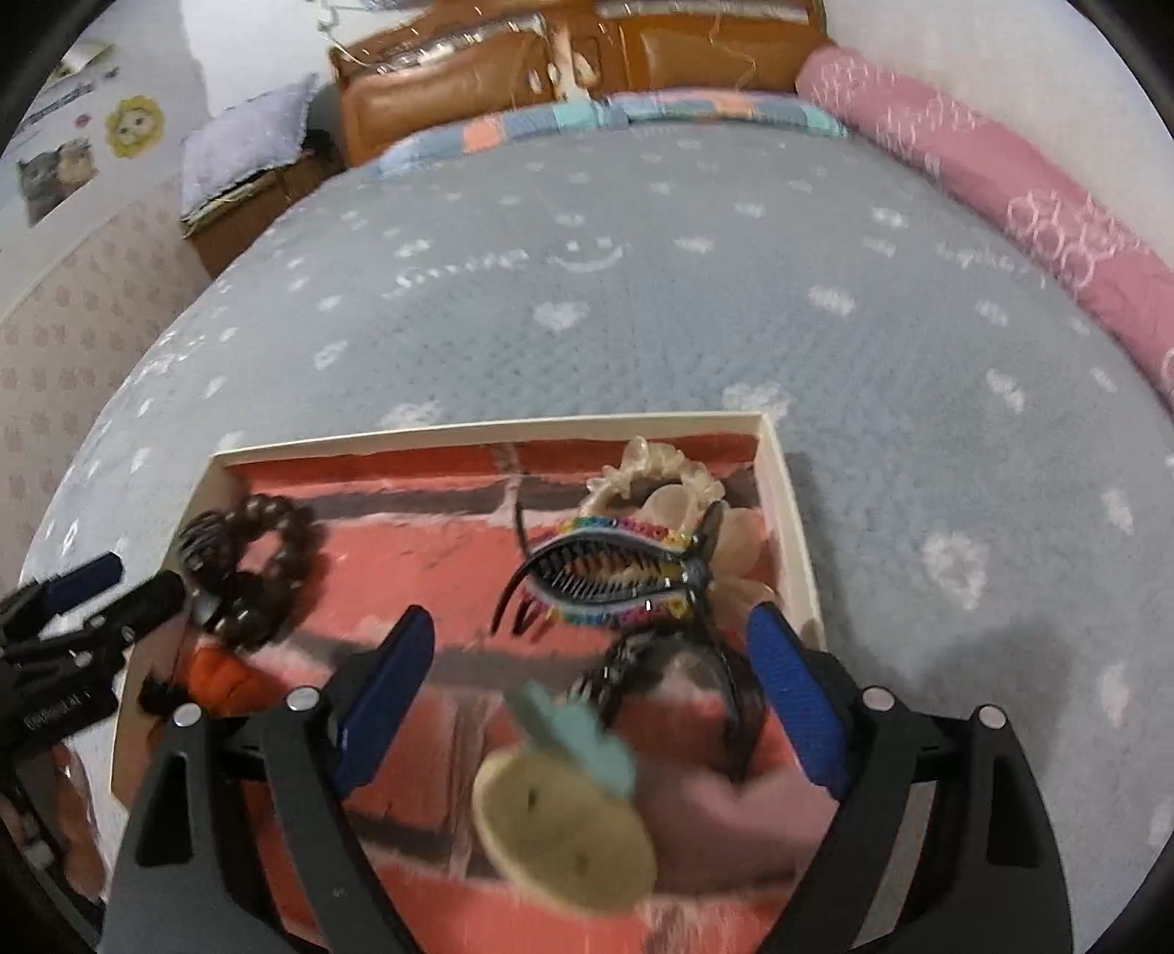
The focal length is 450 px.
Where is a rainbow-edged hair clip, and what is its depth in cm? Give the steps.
Pixel: (605, 571)
Edge pixels: (606, 517), (610, 627)
Size in pixels = sqrt((610 - 606)**2 + (627 - 517)**2) = 110 px
Real size ~ 3.7 cm
Depth = focal length * real size / size in pixels = 450 * 3.7 / 110 = 15.1 cm
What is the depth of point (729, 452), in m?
0.196
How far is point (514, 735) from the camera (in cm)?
14.5
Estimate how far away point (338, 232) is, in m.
0.624
